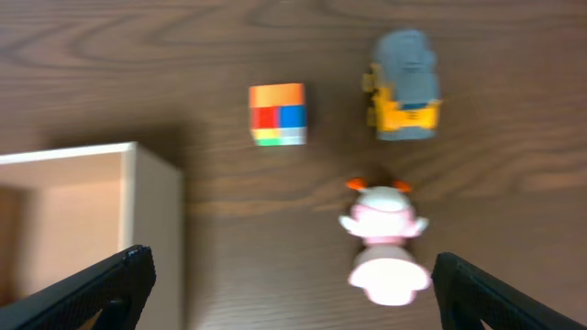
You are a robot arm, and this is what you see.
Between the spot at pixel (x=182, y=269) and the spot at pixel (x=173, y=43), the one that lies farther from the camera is the spot at pixel (x=173, y=43).
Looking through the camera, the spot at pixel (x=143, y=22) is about 39.8 cm away.
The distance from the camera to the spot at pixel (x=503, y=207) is 30.9 cm.
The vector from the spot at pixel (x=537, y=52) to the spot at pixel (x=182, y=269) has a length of 48.0 cm.
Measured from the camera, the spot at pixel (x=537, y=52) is 35.6 cm away.
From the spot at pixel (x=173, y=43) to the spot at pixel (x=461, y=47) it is 36.5 cm.
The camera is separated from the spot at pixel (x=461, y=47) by 36.4 cm.
